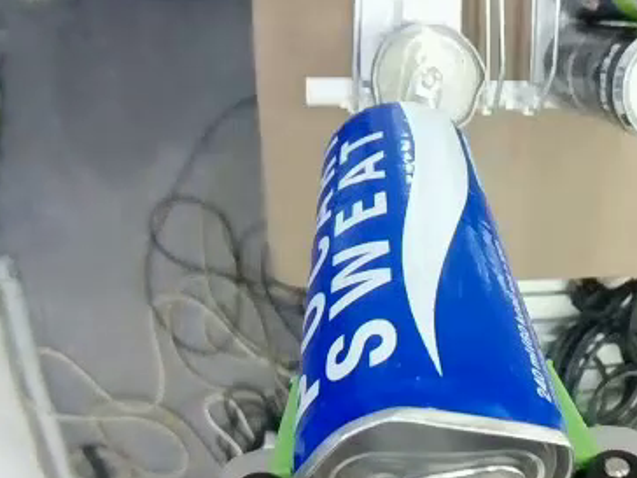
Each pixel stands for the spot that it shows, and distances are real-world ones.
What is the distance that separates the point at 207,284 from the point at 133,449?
55.7 cm

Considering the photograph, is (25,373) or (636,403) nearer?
(636,403)

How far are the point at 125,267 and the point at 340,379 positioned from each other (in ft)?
4.784

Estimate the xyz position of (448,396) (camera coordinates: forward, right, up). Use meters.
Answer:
(0.102, 0.021, -0.027)

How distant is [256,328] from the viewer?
1508mm

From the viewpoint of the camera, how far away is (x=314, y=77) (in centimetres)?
41.7

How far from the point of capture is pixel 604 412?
2.003 ft

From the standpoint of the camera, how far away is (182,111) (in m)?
1.375

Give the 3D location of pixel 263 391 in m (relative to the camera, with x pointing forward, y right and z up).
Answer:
(1.558, -0.144, -0.380)

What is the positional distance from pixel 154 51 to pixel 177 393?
33.03 inches

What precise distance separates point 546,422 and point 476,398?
0.014 m

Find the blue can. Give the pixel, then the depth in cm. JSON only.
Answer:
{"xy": [410, 281], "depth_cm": 12.6}

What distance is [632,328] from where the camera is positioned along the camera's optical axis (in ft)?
1.945

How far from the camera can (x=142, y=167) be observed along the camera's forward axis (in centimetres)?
141.9

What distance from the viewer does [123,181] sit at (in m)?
1.432

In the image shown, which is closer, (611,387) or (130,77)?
(611,387)

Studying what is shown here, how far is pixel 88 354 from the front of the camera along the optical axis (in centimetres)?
157.5

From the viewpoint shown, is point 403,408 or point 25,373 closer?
point 403,408
